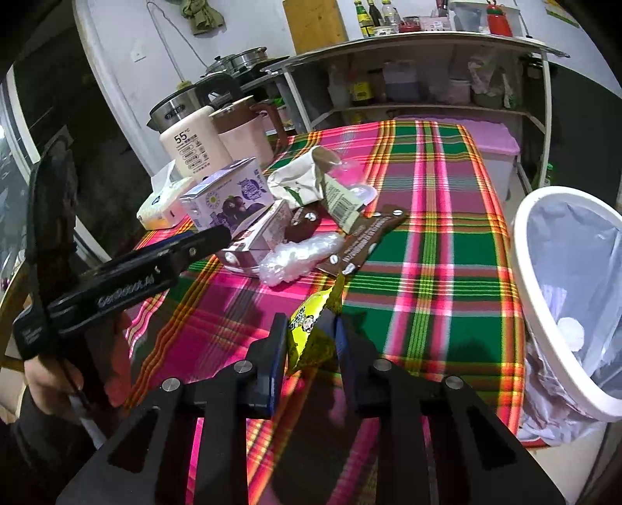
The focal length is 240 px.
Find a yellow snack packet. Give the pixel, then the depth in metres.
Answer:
(311, 330), 0.099 metres

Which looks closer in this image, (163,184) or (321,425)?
(321,425)

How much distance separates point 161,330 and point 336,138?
405 millimetres

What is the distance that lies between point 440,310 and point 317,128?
107.9 cm

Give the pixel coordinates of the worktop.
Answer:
(428, 218)

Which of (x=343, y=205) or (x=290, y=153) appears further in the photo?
(x=290, y=153)

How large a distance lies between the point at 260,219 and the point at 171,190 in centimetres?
26.5

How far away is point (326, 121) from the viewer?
105.1 centimetres

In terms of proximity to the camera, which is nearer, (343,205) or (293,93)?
(343,205)

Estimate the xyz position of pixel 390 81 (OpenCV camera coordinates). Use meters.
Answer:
(0.372, -0.818, 0.814)

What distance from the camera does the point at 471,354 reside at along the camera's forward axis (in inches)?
4.29

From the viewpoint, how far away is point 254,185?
0.203 metres

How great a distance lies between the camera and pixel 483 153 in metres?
0.586

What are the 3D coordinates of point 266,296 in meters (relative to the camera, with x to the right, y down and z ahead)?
(-0.035, 0.029, 0.196)

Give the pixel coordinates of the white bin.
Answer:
(560,295)

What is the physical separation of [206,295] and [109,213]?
111.89 inches

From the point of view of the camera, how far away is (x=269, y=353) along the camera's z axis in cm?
8.7

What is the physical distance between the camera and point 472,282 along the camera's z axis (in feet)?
0.453

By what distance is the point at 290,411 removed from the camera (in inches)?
4.89

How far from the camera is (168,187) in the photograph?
0.367 meters
